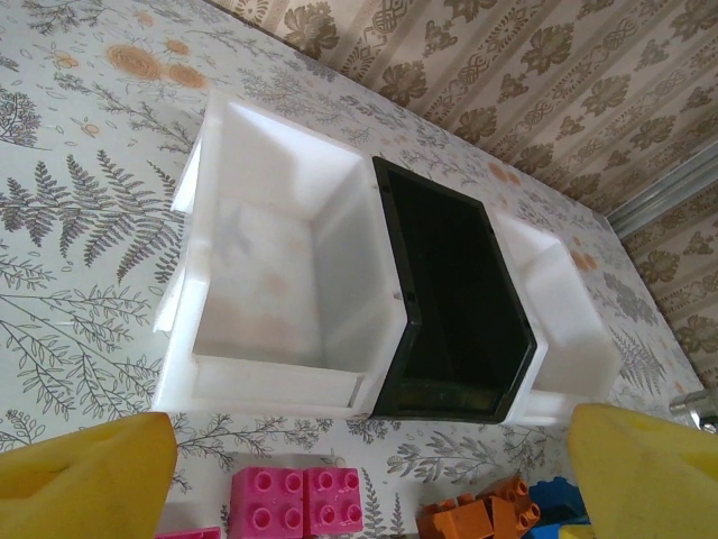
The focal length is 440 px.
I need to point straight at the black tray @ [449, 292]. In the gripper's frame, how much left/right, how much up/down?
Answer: 7.3 cm to the right, 11.3 cm down
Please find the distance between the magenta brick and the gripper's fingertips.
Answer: 15.4 cm
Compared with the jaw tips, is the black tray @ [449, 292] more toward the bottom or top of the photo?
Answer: top
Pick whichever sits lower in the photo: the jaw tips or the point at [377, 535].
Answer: the point at [377, 535]
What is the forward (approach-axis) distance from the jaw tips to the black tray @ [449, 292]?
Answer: 26.8 cm
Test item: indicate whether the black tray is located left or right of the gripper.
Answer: right
